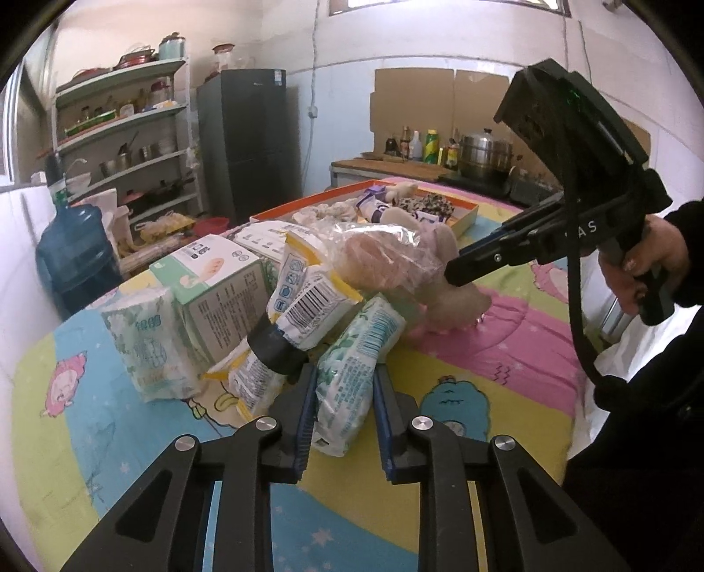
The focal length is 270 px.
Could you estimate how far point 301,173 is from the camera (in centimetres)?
218.1

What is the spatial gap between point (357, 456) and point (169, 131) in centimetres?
238.6

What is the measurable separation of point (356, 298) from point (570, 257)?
0.370 ft

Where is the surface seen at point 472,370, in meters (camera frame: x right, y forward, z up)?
(0.094, 0.185, -0.052)

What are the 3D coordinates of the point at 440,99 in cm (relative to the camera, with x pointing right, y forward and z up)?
(54.6, 120.9, 118.9)

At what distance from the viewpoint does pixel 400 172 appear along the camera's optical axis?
1118mm

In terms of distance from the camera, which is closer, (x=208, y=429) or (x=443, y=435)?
(x=443, y=435)

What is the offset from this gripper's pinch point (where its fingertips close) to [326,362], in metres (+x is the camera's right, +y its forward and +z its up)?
(-0.009, -0.012, 0.008)

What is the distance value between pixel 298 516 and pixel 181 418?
0.102 meters

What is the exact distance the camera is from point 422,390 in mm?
175

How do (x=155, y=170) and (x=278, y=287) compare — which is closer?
(x=278, y=287)

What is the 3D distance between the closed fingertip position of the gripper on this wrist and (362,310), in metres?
0.032

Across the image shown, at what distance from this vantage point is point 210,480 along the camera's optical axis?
2.38 inches

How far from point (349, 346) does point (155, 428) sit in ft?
0.496

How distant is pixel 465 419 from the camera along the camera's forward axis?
0.153 metres

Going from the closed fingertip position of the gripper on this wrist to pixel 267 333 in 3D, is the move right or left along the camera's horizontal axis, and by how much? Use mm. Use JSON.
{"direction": "left", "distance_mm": 42}

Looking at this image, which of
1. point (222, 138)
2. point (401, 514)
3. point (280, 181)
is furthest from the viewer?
point (280, 181)

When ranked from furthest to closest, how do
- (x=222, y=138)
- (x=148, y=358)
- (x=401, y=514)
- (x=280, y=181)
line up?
(x=280, y=181)
(x=222, y=138)
(x=148, y=358)
(x=401, y=514)

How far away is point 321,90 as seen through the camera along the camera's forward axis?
63.92 inches

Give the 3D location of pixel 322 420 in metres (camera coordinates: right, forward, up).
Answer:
(-0.010, 0.098, -0.046)

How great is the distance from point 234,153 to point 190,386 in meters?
1.935

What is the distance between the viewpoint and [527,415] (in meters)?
0.149

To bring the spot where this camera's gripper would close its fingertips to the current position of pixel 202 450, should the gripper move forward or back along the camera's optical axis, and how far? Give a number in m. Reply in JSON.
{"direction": "back", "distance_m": 0.065}

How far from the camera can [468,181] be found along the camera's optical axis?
989 millimetres

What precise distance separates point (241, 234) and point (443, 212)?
0.298 meters

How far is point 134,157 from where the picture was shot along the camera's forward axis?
4.241 ft
